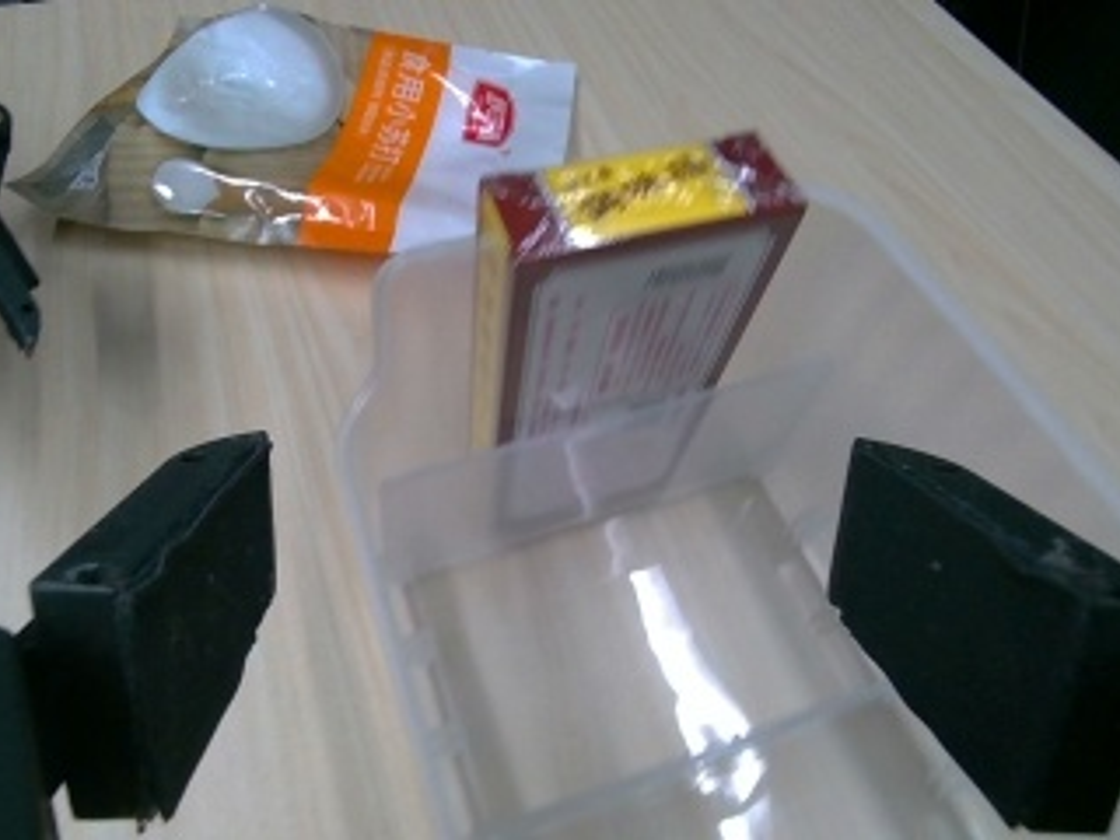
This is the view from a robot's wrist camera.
Which has the narrower real-world width, the yellow label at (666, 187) or the box at (635, 239)? Answer in JSON.
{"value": "yellow label"}
To end up at the packet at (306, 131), should the box at (635, 239) be nudged left or right? Answer in JSON.
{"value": "left"}
Horizontally in the photo, is the path from the yellow label to the packet to the right or to the left? Answer in JSON.
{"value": "left"}
If the box at (635, 239) stays put, does the packet need a nudge closer to the camera or farther from the camera to meet it? Answer in JSON.
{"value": "closer"}
